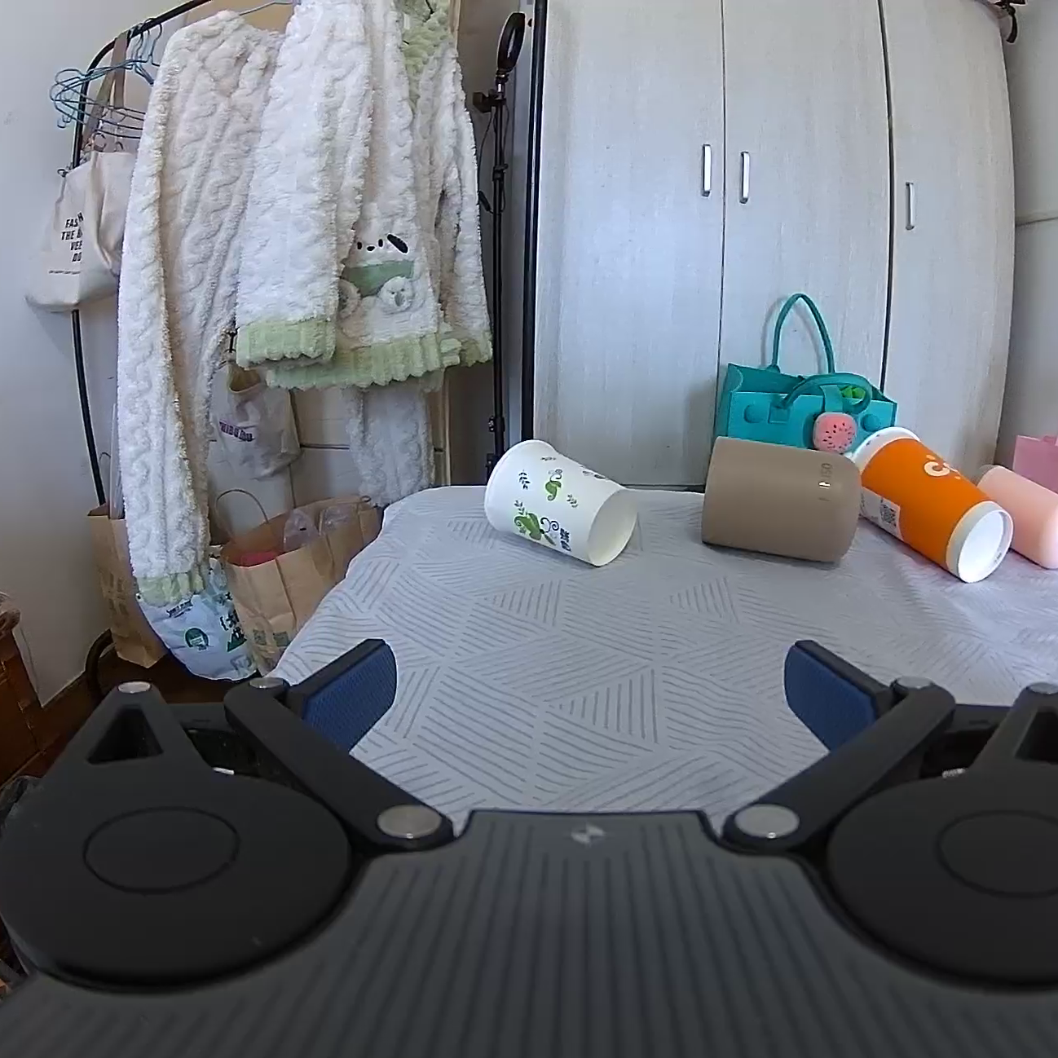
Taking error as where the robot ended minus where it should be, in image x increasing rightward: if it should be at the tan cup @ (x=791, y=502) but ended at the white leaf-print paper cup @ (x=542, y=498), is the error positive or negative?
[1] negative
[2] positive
1
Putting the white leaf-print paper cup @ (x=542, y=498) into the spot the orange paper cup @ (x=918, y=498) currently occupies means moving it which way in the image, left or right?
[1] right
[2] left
1
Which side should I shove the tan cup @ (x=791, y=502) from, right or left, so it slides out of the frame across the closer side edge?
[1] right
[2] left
2
